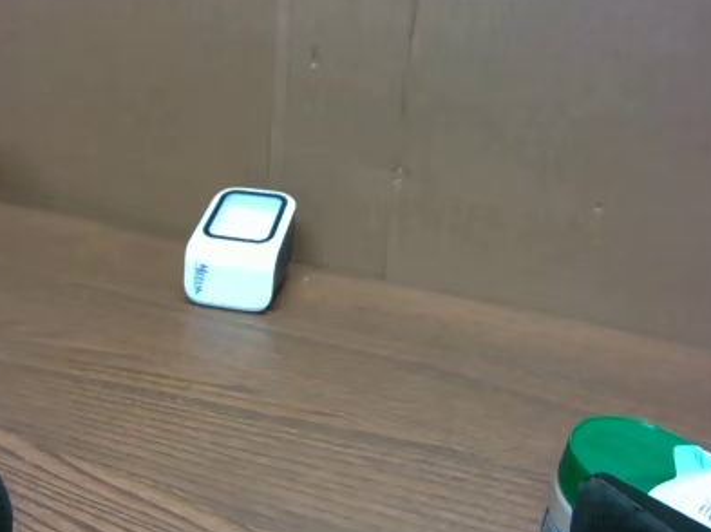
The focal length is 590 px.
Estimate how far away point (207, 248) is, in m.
0.565
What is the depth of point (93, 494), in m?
0.347
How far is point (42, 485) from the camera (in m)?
0.351
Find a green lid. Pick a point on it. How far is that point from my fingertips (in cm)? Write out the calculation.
Where the fingertips would meet: at (294, 500), depth ≈ 9.5 cm
Green lid: at (619, 447), depth ≈ 27.5 cm
Forward = object depth − fingertip depth = 27.5 − 9.5 = 18.0 cm
Right of the fingertips ≈ 15.3 cm
Down from the fingertips ≈ 4.2 cm
Distance = √(forward² + right² + down²) = √(18.0² + 15.3² + 4.2²) = 24.0 cm
